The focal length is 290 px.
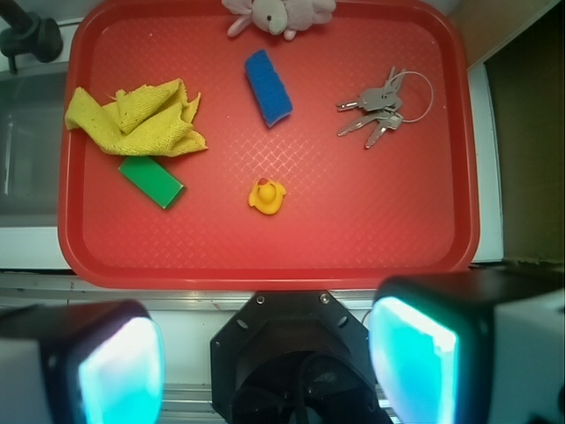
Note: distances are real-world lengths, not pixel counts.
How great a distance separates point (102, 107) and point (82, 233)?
0.122 meters

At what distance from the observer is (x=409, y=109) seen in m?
0.287

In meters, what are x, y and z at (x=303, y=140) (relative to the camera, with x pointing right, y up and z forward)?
(0.034, 0.074, 0.283)

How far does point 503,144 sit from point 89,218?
42.3cm

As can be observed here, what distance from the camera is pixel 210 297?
0.902ft

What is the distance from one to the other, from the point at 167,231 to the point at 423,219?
24.7cm

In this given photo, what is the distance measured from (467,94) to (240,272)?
287 mm

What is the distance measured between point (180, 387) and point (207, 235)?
0.148m

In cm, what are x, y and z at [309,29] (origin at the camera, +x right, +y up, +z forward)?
(4.1, 19.1, 29.0)

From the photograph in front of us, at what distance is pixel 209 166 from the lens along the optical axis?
0.280m

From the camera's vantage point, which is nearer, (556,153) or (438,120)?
(556,153)

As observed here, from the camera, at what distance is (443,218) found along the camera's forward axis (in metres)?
0.281

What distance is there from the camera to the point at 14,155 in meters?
0.306

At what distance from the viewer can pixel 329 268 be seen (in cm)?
27.6

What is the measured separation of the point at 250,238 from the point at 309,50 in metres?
0.197

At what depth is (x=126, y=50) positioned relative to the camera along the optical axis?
0.286 m

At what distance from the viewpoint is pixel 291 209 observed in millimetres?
279

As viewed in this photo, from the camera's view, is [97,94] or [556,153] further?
[97,94]

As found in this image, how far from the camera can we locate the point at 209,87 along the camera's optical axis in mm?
285

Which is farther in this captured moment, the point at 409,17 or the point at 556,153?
the point at 409,17

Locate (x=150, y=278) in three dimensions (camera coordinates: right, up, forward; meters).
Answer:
(-0.108, -0.057, 0.264)
